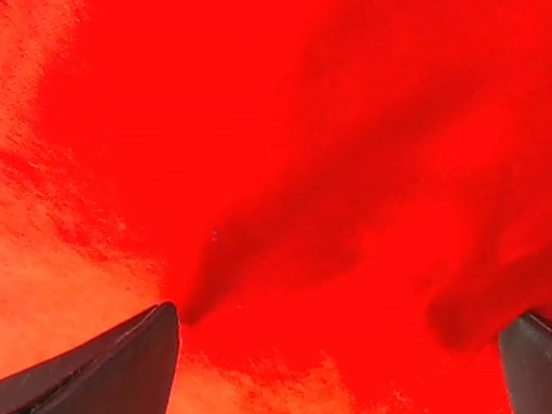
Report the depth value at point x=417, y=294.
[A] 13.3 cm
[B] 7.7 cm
[A]
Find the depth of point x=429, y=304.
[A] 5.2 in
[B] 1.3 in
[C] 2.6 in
[A]
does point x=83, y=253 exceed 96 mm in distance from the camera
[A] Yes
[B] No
[A]
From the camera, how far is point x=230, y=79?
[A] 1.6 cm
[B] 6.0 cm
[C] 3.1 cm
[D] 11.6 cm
[D]
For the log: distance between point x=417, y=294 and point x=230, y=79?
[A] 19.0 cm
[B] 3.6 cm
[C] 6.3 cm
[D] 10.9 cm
[C]
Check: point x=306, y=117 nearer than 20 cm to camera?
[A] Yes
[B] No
[A]
